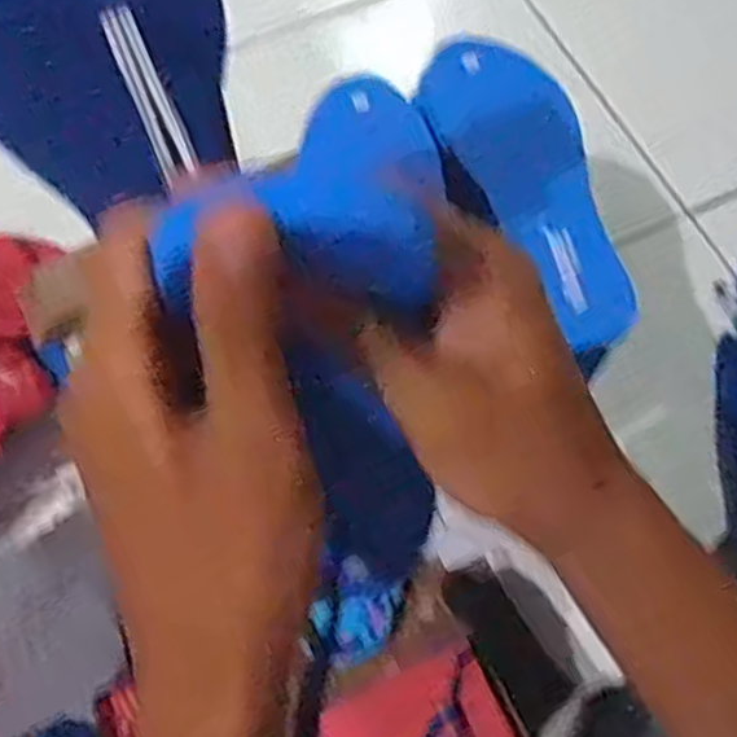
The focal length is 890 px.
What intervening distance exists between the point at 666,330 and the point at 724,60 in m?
0.589

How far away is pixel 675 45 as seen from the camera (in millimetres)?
1253

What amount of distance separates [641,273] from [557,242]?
1.011 feet

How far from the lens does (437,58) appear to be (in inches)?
24.09

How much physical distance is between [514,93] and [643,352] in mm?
349

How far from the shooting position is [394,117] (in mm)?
593

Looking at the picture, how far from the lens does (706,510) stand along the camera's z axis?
2.771 feet

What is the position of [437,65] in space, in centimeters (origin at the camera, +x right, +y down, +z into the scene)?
(4.8, -21.0, 60.8)

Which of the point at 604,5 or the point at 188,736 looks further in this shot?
the point at 604,5

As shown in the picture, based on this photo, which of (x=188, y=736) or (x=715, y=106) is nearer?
(x=188, y=736)

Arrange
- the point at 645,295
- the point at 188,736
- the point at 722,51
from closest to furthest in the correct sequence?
the point at 188,736, the point at 645,295, the point at 722,51

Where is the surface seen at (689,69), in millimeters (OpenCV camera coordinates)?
(458, -427, 1256)

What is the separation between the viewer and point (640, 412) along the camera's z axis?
0.860 m

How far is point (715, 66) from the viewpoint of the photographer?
4.049 ft

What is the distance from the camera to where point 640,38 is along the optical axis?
1.288 meters

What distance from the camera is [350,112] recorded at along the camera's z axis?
58.9 cm

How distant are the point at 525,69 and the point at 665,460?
1.389 feet

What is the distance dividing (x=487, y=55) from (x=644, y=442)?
1.391 ft

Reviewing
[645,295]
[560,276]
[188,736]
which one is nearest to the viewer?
[188,736]

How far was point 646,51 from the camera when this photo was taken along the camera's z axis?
1.291 m

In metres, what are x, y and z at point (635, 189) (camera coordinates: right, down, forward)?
(0.254, -0.171, 0.844)

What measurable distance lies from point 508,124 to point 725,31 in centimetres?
78.2

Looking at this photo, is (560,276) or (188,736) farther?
(560,276)
